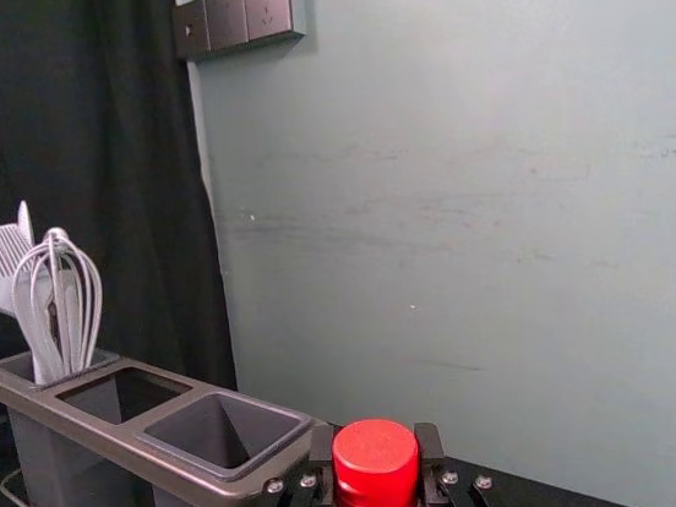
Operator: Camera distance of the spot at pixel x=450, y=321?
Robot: 744 millimeters.
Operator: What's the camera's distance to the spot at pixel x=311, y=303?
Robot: 880 millimeters.
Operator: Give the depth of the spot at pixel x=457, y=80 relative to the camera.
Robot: 668 millimeters.
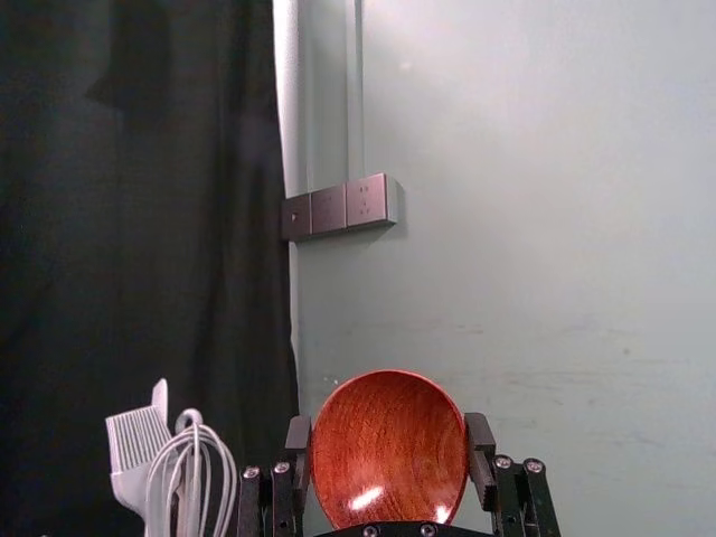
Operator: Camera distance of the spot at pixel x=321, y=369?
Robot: 892 millimeters.
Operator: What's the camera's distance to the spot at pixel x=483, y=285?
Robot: 708 millimeters.
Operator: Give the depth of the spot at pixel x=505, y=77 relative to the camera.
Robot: 709 millimeters.
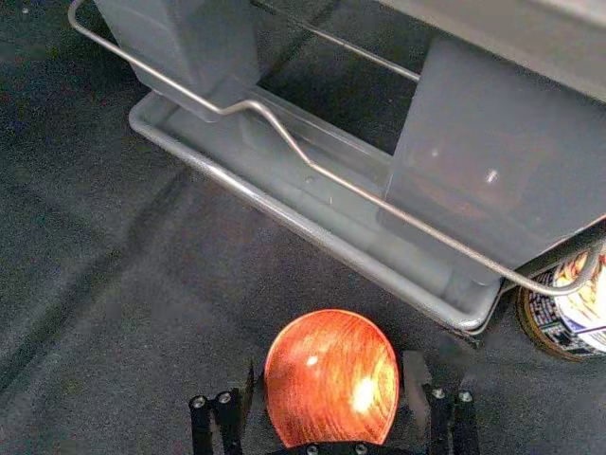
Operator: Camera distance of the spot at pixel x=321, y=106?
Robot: 252 millimeters.
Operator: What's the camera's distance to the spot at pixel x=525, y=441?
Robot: 177 millimeters.
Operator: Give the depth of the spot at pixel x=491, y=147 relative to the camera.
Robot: 97 millimeters.
